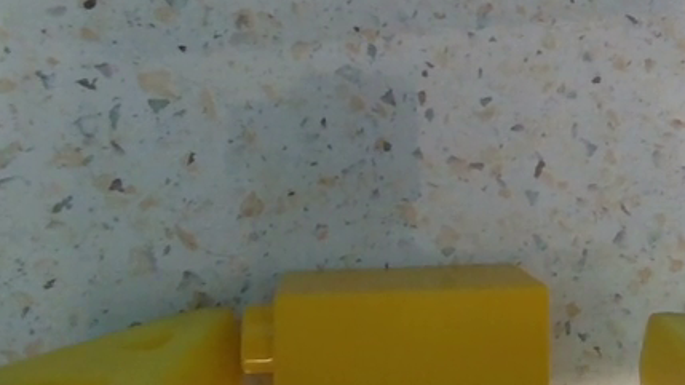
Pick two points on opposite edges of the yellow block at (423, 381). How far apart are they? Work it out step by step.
Real size ≈ 3.8 cm
Edges: (273, 381), (550, 381)
Apparent size = 550 - 273 = 277 px
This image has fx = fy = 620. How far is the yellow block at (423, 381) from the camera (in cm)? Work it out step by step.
Distance from the camera = focal length · real size / apparent size = 620 · 3.8 / 277 = 8.5 cm
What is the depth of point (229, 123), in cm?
9.7
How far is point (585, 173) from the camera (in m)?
0.106
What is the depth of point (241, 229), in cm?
9.7
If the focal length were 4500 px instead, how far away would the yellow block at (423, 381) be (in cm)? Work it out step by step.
Distance from the camera = focal length · real size / apparent size = 4500 · 3.8 / 277 = 61.7 cm
